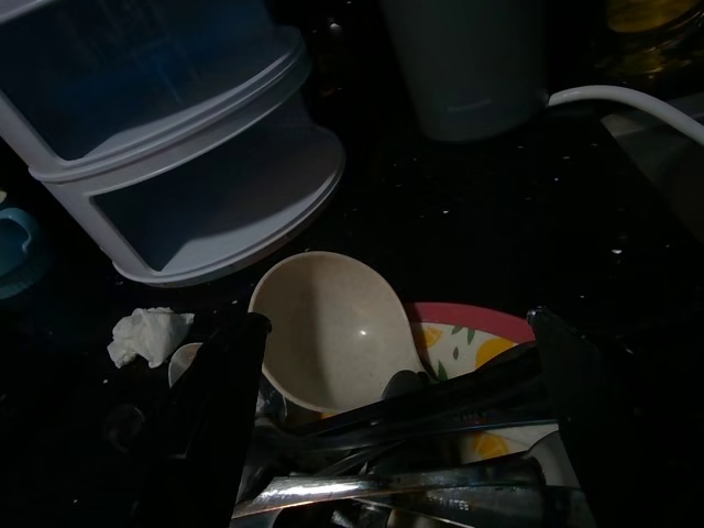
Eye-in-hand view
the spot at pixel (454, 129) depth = 14.0 inches
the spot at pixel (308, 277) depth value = 9.2 inches
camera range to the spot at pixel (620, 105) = 13.7 inches
